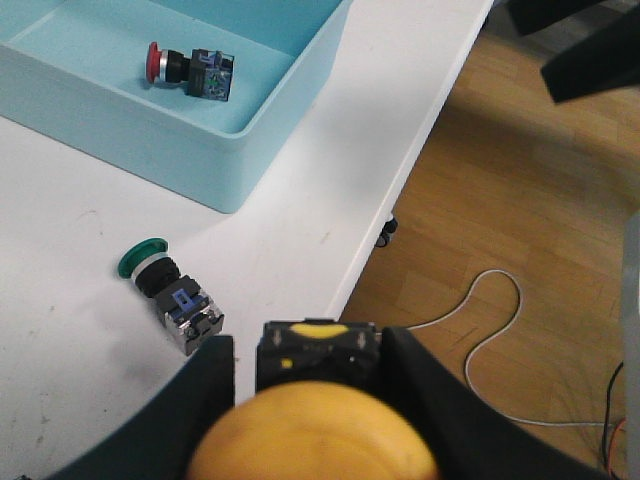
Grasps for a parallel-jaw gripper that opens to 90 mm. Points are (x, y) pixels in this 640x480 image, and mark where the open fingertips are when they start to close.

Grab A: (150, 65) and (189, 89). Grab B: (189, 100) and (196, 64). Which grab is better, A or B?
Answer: B

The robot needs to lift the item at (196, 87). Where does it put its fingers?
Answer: [[143, 77], [241, 83]]

